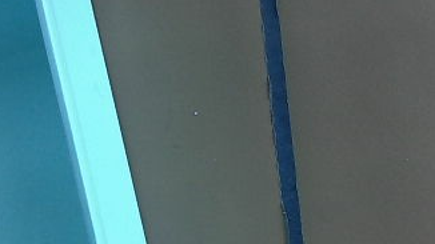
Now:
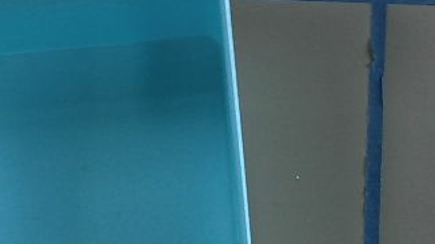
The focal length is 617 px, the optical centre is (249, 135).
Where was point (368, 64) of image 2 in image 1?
out of view
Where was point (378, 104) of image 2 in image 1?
[273, 16]
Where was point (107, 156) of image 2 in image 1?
out of view
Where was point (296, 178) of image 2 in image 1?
[195, 113]
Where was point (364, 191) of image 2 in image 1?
[272, 116]
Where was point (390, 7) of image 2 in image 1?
out of view
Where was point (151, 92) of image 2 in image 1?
[19, 43]
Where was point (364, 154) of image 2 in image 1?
[266, 75]
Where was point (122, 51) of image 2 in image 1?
out of view
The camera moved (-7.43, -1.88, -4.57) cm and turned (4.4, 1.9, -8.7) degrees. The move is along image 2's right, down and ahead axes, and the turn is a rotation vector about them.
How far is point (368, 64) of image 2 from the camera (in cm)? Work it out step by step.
In image 1: out of view, so can't triangulate
Depth by eye ≈ 40.6 cm
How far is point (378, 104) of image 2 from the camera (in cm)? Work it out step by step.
In image 1: (273, 16)
Lens distortion: small
With the camera's turn undone = (273, 16) rotated by (-4.4, -1.9, 8.7) degrees = (266, 68)
Parallax in x = 266 - 378 = -112 px
Pixels from centre = 266 - 249 = 17 px
Depth = (focal length × move right - pixels from centre × move ahead) / parallax = (617 × (-7.43) - 17 × (-4.57)) / (-112) = (-4584.31 - (-77.69)) / (-112) = -4506.62 / (-112) = 40.2 cm
